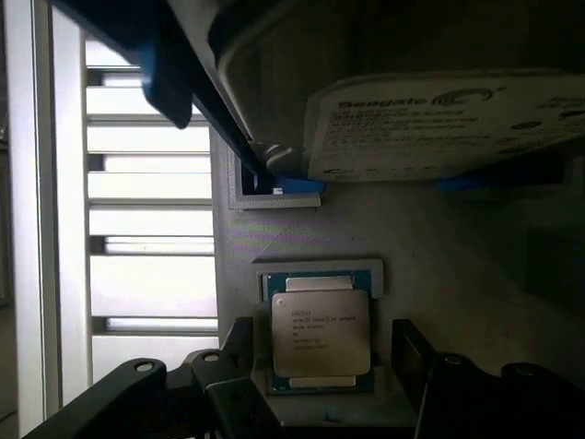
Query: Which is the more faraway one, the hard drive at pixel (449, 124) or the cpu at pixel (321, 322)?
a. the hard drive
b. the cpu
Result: b. the cpu
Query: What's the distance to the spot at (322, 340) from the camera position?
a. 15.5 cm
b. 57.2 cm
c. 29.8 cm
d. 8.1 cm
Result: a. 15.5 cm
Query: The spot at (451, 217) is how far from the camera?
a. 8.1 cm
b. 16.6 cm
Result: b. 16.6 cm
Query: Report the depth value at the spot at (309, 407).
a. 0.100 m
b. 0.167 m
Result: b. 0.167 m
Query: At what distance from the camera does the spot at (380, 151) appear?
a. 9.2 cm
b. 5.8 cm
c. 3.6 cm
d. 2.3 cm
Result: a. 9.2 cm
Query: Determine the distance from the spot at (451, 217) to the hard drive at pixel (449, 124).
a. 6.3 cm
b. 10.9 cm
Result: b. 10.9 cm
